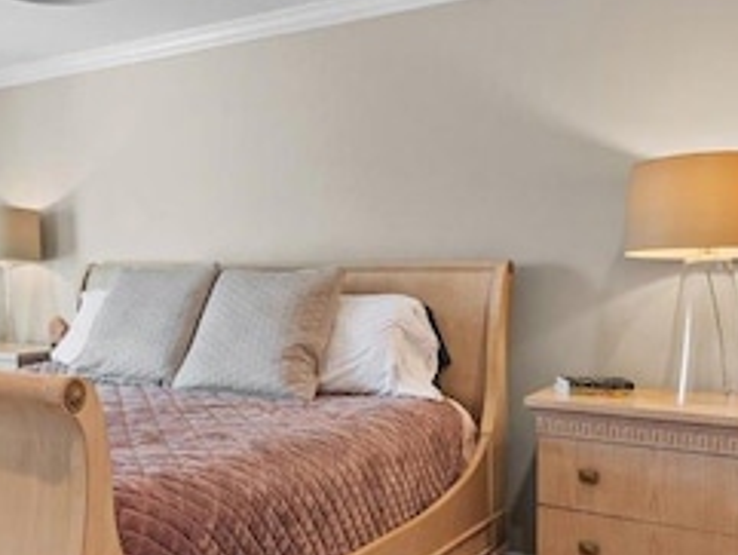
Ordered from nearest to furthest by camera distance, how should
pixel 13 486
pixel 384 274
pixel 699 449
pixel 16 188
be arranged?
pixel 13 486
pixel 699 449
pixel 384 274
pixel 16 188

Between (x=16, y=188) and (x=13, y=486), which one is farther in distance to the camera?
(x=16, y=188)

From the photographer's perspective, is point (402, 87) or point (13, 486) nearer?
point (13, 486)

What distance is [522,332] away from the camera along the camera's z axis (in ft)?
11.9

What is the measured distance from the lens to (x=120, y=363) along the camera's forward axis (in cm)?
341

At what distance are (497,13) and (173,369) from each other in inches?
73.9

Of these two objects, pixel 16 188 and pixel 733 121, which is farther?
pixel 16 188

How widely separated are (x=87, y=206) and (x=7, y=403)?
323 centimetres

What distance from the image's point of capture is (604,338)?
3.54 metres

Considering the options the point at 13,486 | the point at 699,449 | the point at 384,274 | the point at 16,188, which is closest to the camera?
the point at 13,486

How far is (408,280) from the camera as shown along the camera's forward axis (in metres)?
3.71

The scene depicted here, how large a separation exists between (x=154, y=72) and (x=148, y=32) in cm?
25

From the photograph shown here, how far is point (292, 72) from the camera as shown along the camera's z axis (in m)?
4.04

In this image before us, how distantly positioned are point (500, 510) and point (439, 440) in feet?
1.97

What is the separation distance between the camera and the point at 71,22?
3903 millimetres

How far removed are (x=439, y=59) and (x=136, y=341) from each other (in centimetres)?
168

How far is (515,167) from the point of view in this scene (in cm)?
367

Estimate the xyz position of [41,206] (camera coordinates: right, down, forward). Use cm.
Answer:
(-184, -40, 469)

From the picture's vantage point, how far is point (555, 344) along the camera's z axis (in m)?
3.59

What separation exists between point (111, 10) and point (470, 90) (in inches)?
61.5

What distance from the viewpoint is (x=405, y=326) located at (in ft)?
11.4

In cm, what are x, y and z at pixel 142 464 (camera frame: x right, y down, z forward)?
(-53, 44, 202)

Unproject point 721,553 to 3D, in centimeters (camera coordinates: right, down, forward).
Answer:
(96, 80, 294)
